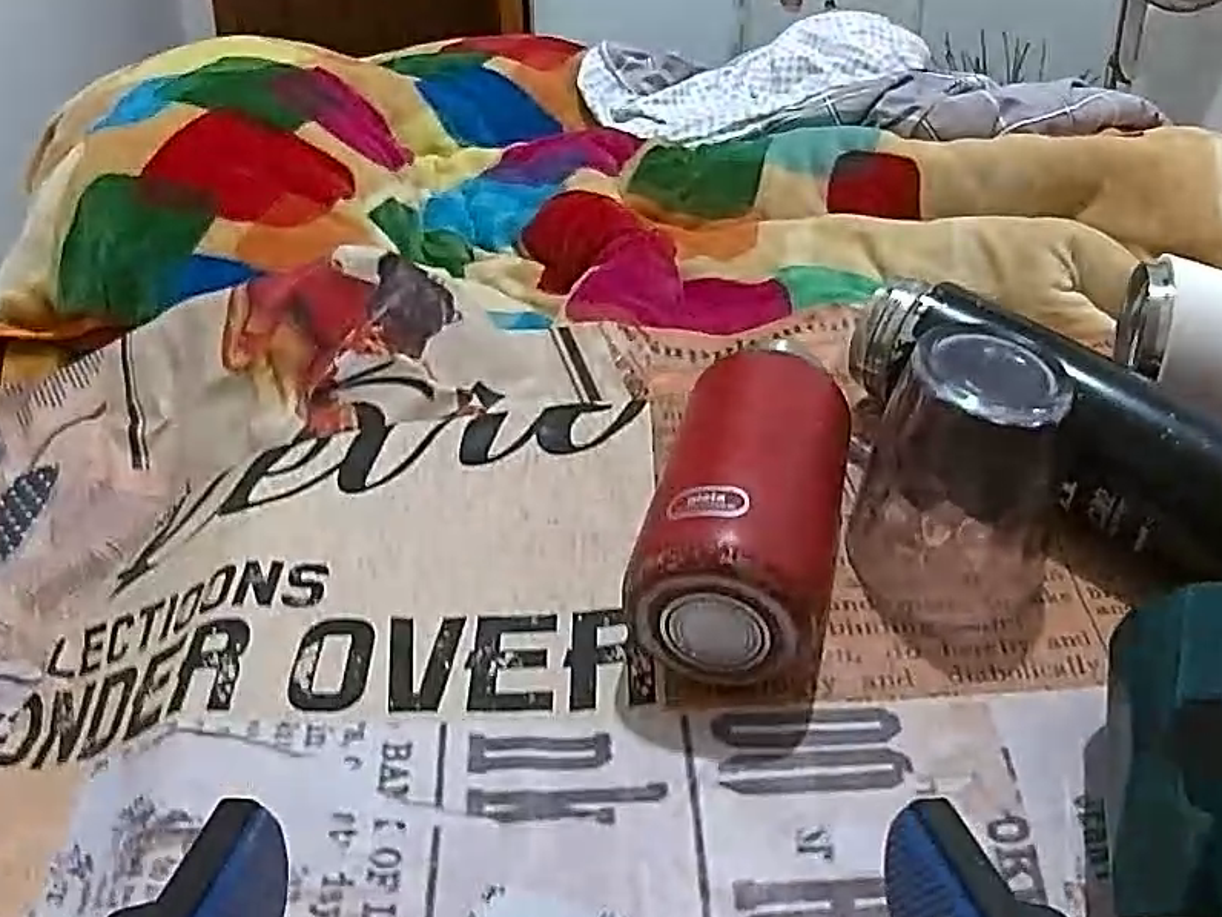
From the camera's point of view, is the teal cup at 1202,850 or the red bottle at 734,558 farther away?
The red bottle.
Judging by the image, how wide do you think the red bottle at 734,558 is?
56 millimetres.
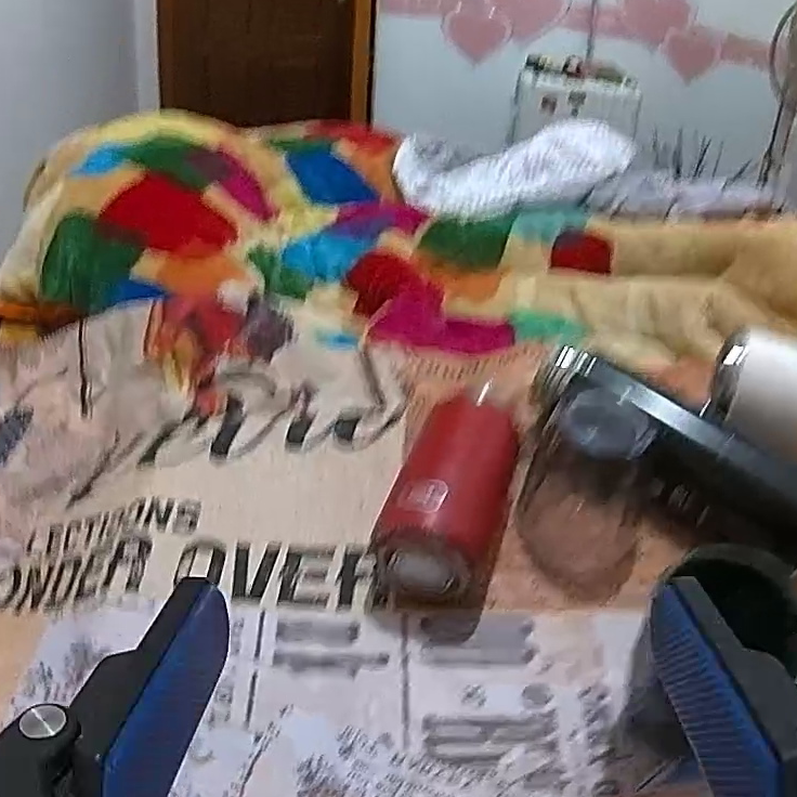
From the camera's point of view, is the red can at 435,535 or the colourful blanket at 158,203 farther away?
The colourful blanket.
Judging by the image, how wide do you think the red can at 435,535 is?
61 millimetres.
